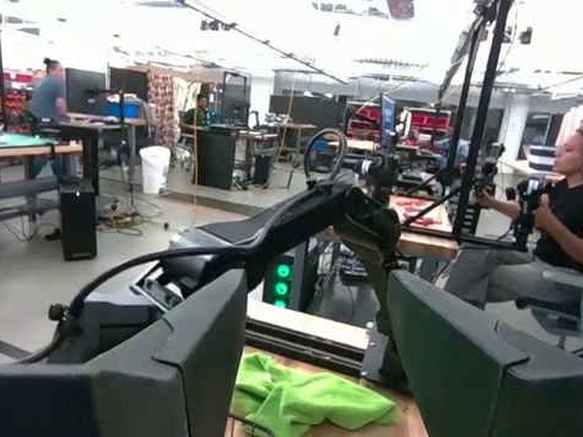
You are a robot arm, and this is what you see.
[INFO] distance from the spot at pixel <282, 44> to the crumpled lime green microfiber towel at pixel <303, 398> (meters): 5.54
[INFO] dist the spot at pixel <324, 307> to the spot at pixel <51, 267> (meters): 2.16
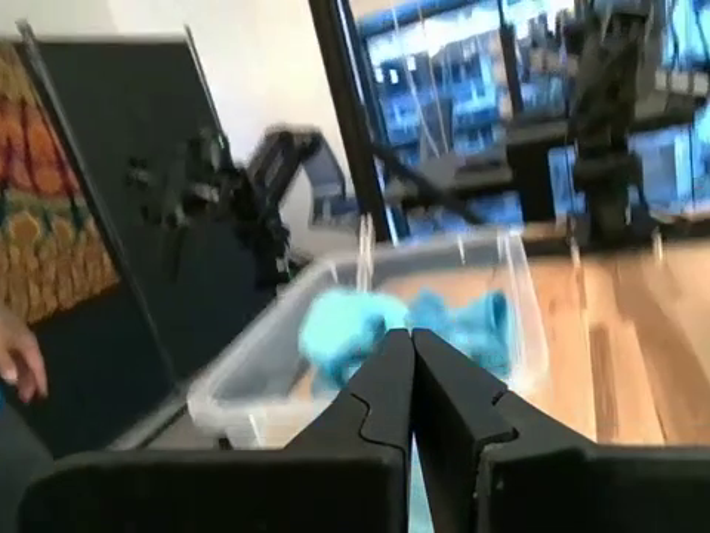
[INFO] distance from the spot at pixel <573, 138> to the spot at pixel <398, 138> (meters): 3.32
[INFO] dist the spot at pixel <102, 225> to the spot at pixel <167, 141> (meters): 0.55
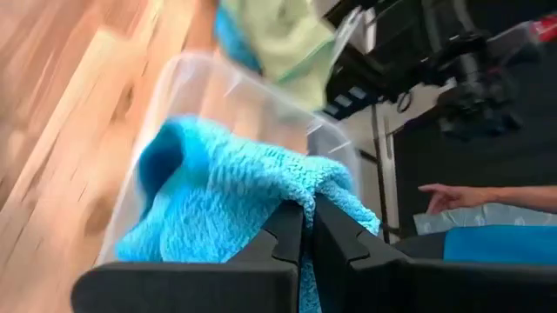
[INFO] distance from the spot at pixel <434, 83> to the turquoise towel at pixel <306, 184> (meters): 0.60
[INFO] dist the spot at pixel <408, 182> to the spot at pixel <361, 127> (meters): 0.57
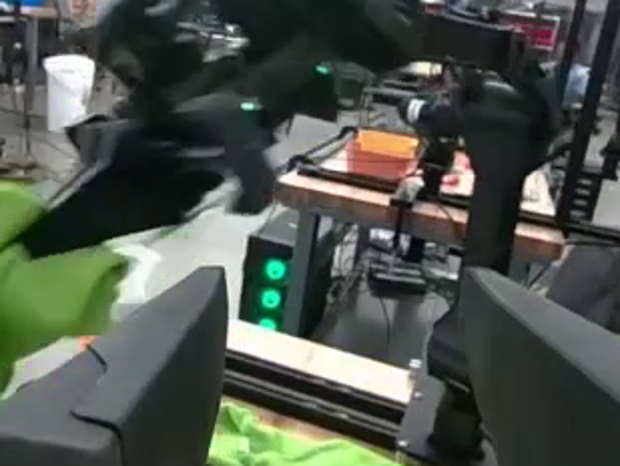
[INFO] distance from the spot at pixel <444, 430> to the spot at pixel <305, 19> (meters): 0.53
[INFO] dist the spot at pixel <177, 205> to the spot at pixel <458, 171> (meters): 1.84
